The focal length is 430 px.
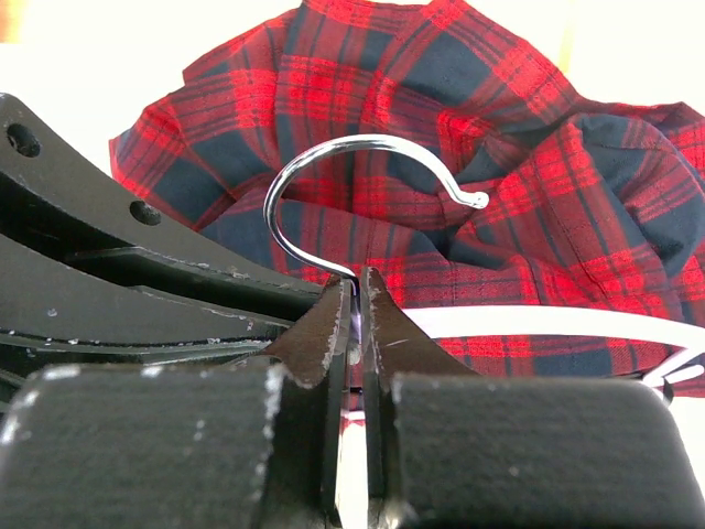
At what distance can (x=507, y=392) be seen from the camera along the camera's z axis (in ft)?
0.131

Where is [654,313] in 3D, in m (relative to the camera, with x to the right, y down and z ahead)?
(0.180, 0.028, 0.258)

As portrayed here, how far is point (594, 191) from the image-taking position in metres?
0.267

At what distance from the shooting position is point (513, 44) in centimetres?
25.6

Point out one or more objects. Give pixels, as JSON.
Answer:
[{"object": "thin lilac plastic hanger", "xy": [518, 316]}]

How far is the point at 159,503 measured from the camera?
1.46 inches

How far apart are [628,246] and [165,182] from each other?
0.329m

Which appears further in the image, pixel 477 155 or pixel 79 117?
pixel 79 117

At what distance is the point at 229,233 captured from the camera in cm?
30.1

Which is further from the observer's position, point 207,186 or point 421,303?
point 207,186

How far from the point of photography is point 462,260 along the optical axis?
283 mm

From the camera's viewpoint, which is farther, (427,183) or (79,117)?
(79,117)

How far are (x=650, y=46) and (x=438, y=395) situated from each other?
0.397m

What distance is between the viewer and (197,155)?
314 mm

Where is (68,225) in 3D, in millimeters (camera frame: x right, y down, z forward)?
(-75, -11, 111)

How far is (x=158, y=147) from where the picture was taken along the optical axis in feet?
1.065

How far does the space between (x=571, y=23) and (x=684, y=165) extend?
0.453ft

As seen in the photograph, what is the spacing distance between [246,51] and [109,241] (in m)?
0.222
